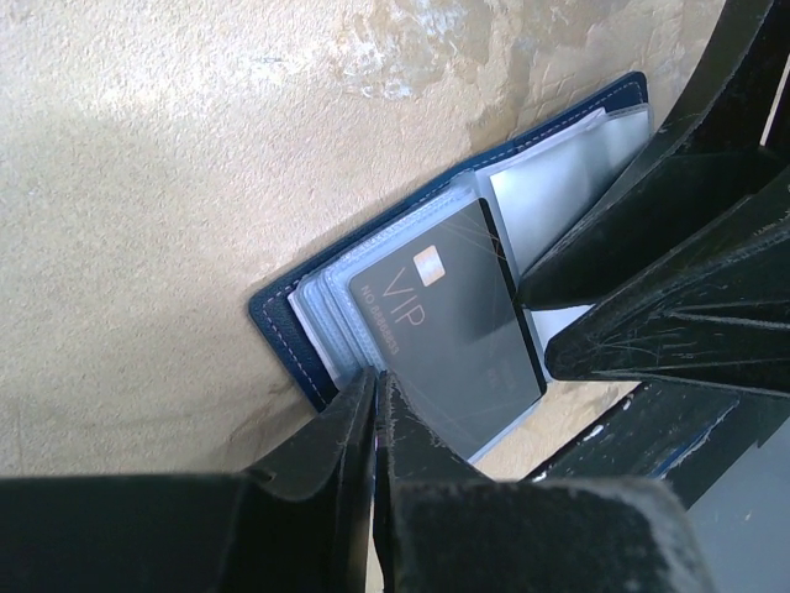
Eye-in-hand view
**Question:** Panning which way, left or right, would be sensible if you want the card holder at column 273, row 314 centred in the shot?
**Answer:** left

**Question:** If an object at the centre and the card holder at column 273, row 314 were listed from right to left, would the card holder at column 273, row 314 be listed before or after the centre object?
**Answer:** after

